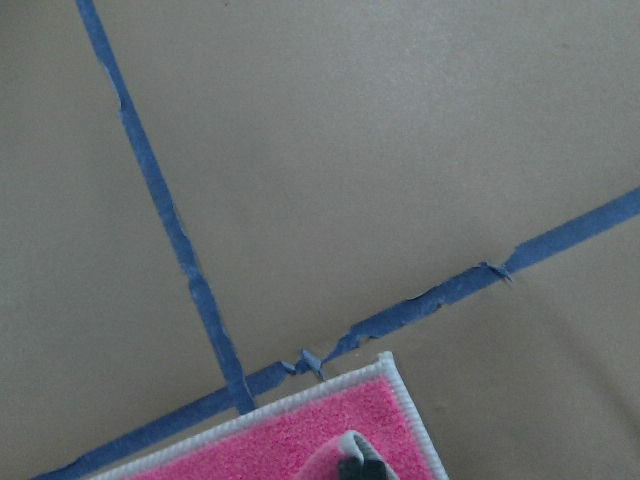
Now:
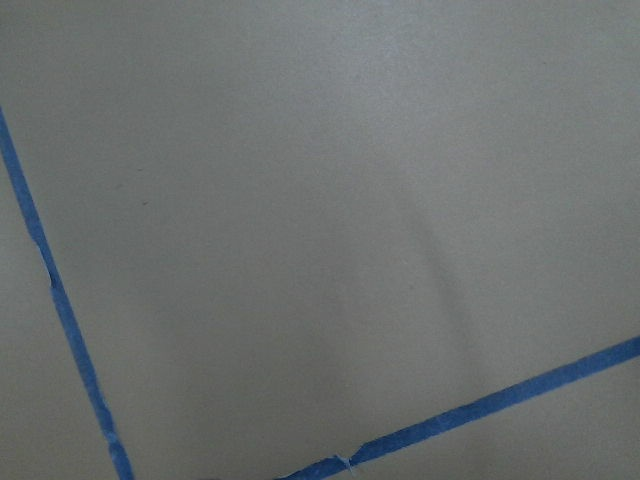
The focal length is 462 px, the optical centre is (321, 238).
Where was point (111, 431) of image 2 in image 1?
[191, 264]
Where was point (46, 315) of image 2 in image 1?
[115, 141]
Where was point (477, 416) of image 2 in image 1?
out of view
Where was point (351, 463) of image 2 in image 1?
[508, 270]
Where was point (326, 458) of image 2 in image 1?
[470, 268]
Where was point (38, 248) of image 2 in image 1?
[107, 70]
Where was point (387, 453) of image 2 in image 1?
[554, 253]
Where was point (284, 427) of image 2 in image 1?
[411, 235]
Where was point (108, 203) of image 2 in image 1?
[185, 11]
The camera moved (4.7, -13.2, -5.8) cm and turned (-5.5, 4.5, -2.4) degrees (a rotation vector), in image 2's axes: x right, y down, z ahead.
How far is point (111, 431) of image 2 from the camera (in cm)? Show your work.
In image 1: (191, 264)
Lens distortion: small
Without the rotation = (191, 264) rotated by (5.5, -4.5, 2.4) degrees = (151, 213)
Shift in y = 213 - 431 = -218 px
Pixels from centre = 213 - 238 = -25 px
Depth = (focal length × move down - pixels from centre × move ahead) / shift = (462 × (-13.2) - (-25) × (-5.8)) / (-218) = (-6098.4 - 145) / (-218) = -6243.4 / (-218) = 28.6 cm
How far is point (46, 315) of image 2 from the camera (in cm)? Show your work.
In image 1: (115, 141)
Lens distortion: small
Without the rotation = (115, 141) rotated by (5.5, -4.5, 2.4) degrees = (69, 79)
Shift in y = 79 - 315 = -236 px
Pixels from centre = 79 - 238 = -159 px
Depth = (focal length × move down - pixels from centre × move ahead) / shift = (462 × (-13.2) - (-159) × (-5.8)) / (-236) = (-6098.4 - 922.2) / (-236) = -7020.6 / (-236) = 29.7 cm
